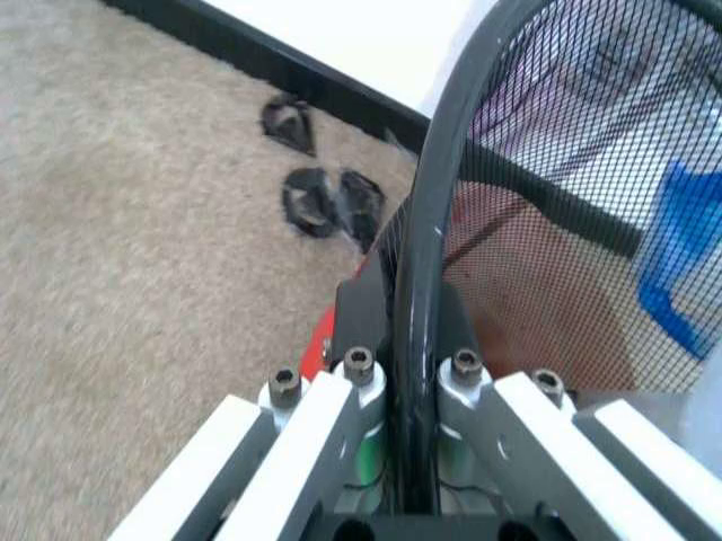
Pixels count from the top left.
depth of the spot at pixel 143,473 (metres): 0.30
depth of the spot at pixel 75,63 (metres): 0.35
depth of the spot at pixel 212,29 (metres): 0.37
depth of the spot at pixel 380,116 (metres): 0.42
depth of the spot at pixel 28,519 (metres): 0.27
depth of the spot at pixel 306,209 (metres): 0.40
